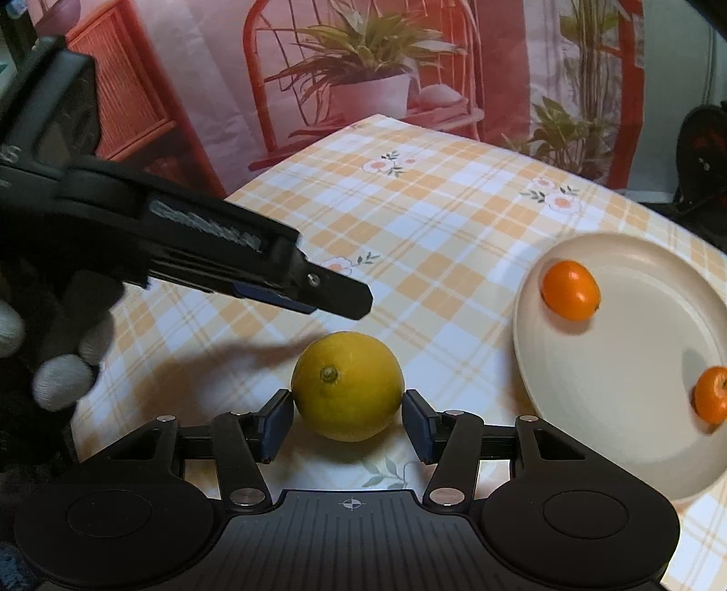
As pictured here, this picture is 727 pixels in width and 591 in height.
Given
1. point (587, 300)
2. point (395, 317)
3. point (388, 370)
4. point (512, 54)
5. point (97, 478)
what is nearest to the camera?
point (97, 478)

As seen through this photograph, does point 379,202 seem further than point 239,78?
No

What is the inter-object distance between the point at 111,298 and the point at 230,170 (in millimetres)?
535

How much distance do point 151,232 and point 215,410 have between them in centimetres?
16.5

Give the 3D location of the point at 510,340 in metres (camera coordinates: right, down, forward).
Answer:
(0.102, 0.014, 0.196)

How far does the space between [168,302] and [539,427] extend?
0.325 m

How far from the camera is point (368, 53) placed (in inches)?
17.12

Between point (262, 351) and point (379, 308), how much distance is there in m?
0.089

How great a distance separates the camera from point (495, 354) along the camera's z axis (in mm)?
193

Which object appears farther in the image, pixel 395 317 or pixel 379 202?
pixel 379 202

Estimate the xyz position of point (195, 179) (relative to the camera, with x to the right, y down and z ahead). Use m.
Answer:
(-0.288, -0.261, 0.555)

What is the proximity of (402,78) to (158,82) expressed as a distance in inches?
16.52

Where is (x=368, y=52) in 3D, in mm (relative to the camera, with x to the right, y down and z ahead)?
(34, -438, 434)

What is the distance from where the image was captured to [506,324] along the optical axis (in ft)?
0.671

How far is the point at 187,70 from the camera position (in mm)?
400

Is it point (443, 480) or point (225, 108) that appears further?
point (225, 108)

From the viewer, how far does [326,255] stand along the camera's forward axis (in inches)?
11.26

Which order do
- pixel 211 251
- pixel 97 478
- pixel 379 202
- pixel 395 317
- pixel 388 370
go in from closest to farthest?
pixel 97 478 < pixel 211 251 < pixel 388 370 < pixel 395 317 < pixel 379 202

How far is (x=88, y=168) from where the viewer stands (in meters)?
0.067

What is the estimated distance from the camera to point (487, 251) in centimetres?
24.8

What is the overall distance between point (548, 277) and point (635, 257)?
0.094 metres

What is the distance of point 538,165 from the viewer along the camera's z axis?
317 mm

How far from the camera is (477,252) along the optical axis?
24.9cm
